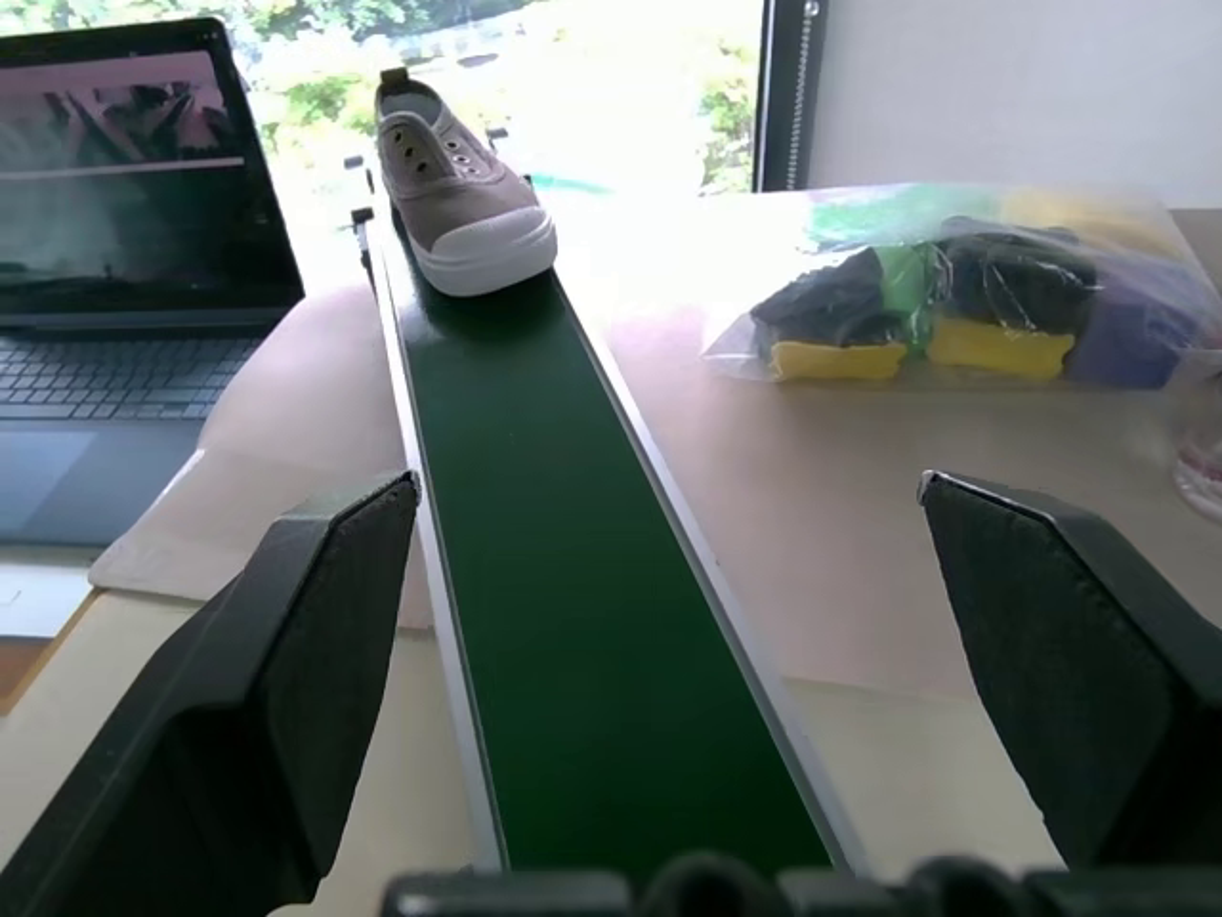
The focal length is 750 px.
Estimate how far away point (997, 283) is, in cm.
34.4
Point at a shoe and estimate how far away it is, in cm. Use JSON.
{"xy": [482, 234], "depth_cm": 32.2}
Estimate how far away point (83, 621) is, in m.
0.291
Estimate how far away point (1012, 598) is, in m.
0.082
